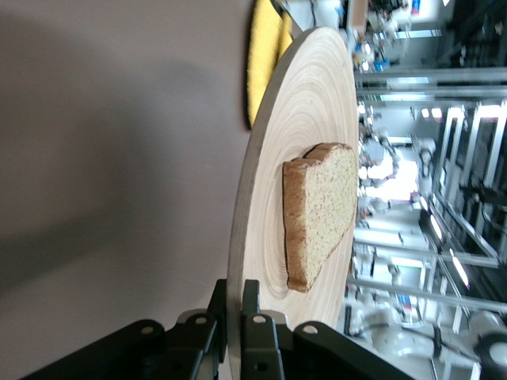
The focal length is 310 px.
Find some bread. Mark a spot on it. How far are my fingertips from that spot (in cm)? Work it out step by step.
Where the fingertips would meet: pixel (236, 309), depth ≈ 16.4 cm
Bread: pixel (321, 180), depth ≈ 22.2 cm
Ahead = object depth - fingertip depth = 22.2 - 16.4 = 5.8 cm
Right of the fingertips ≈ 5.8 cm
Down from the fingertips ≈ -7.2 cm
Straight-line distance = √(ahead² + right² + down²) = √(5.8² + 5.8² + (-7.2)²) = 10.9 cm
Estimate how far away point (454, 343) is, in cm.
105.2
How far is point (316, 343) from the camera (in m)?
0.102
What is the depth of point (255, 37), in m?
0.507
